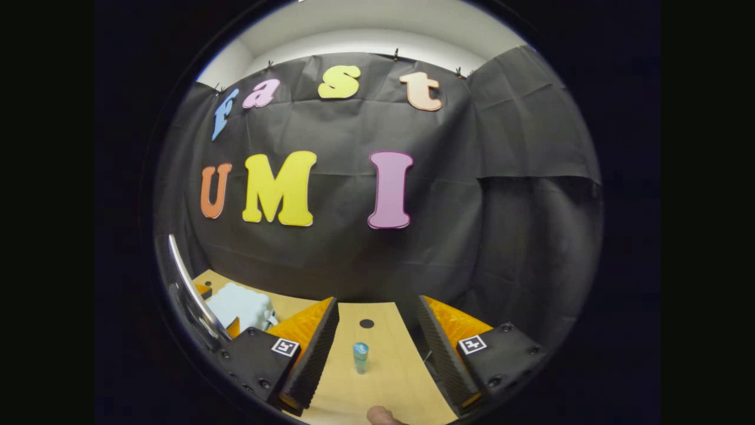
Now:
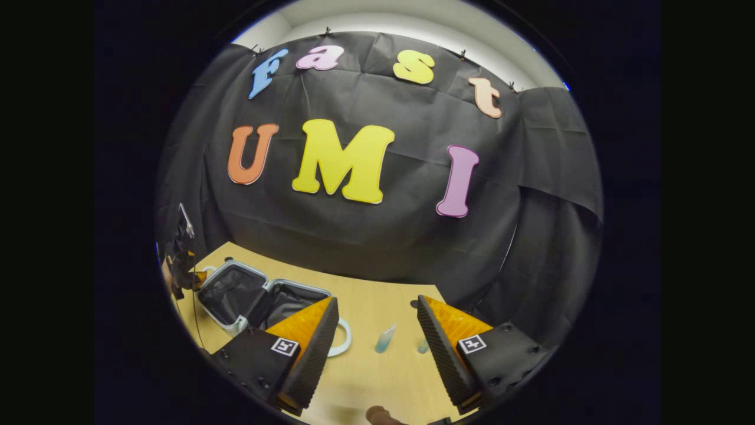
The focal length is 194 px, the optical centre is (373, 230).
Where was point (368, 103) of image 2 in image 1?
[296, 130]
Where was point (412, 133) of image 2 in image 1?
[336, 150]
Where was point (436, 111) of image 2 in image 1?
[362, 122]
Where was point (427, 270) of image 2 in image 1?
[381, 288]
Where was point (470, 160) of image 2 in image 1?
[401, 163]
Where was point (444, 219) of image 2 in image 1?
[382, 232]
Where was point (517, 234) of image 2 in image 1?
[484, 234]
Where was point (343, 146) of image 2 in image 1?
[274, 176]
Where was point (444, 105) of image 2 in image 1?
[371, 113]
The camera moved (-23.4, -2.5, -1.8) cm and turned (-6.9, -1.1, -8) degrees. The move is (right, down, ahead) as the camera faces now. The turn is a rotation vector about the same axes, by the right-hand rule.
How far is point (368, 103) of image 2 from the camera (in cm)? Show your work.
Same point in image 1: (296, 130)
Lens distortion: too large to triangulate
Estimated depth ~ 66.1 cm
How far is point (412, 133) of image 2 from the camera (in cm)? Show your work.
Same point in image 1: (336, 150)
Lens distortion: too large to triangulate
Estimated depth ~ 70.2 cm
